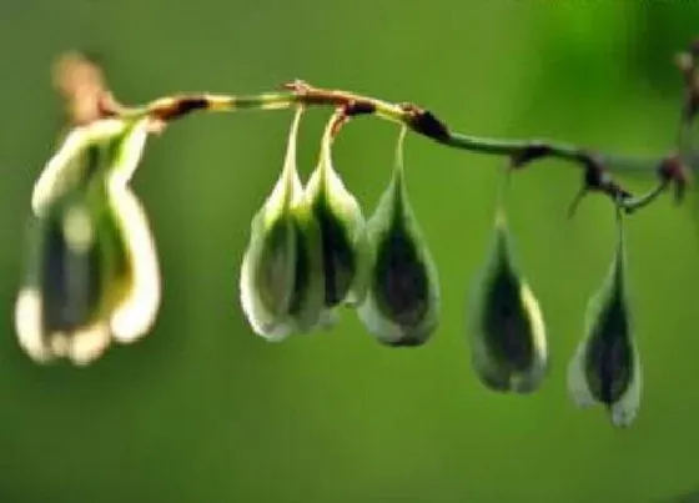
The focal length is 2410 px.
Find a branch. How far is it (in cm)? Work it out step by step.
Position in the image: (417, 122)
Edges: (63, 87), (682, 162)
Span in pixels = √((682 - 63)² + (162 - 87)²) = 624 px
True span ≈ 2.8 cm
Distance = focal length · true span / span in pixels = 2410 · 2.8 / 624 = 10.8 cm
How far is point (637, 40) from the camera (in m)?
0.143
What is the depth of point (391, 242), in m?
0.112
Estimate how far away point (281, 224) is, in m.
0.109
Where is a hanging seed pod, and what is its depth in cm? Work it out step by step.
Position in the image: (87, 255)
Edges: (73, 360), (110, 120)
Span in pixels = √((110 - 73)² + (360 - 120)²) = 243 px
True span ≈ 1.0 cm
Distance = focal length · true span / span in pixels = 2410 · 1.0 / 243 = 9.9 cm
